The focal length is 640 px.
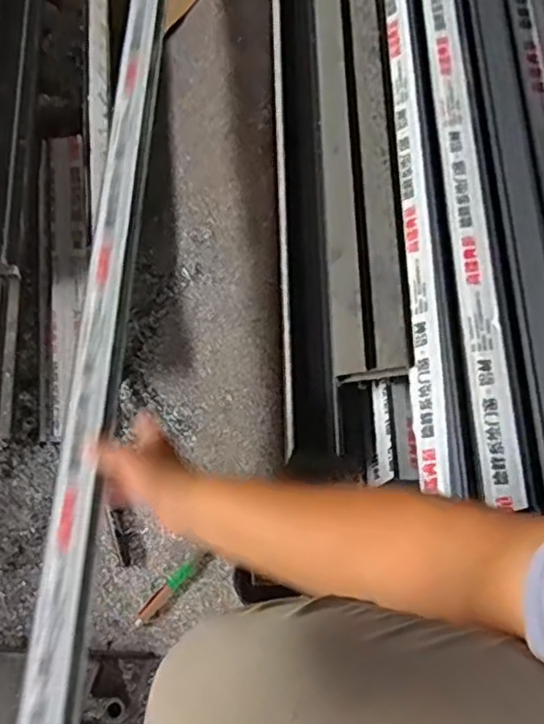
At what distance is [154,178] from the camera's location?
0.919 meters

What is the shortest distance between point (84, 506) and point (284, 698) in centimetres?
37.9

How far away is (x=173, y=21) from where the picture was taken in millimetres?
1084

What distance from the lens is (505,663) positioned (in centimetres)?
28.2

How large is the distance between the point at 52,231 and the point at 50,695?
1.958 feet

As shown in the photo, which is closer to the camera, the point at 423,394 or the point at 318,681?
the point at 318,681

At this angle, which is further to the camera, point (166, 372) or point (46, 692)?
point (166, 372)

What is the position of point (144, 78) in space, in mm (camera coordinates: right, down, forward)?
(-163, -346, 841)

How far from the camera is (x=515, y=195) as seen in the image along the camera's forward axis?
2.526 ft

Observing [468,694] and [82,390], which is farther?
[82,390]

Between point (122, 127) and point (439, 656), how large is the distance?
724mm

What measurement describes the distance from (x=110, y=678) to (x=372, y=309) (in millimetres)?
492

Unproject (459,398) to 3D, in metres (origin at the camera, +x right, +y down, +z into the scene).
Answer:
(0.187, 0.042, 0.678)

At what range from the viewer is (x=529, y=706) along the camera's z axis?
0.844 ft

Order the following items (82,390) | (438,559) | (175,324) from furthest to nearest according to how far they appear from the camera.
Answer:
(175,324) → (82,390) → (438,559)

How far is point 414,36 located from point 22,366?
650mm

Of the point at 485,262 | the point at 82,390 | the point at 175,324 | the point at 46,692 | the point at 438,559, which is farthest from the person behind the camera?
the point at 175,324

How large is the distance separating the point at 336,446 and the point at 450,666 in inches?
18.49

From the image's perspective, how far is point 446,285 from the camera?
0.740 m

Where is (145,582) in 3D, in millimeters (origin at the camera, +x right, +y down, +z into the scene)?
(-144, 252, 687)

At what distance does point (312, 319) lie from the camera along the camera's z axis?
0.790m

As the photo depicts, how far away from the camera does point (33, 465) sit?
729 millimetres

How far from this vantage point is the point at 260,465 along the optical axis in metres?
0.766
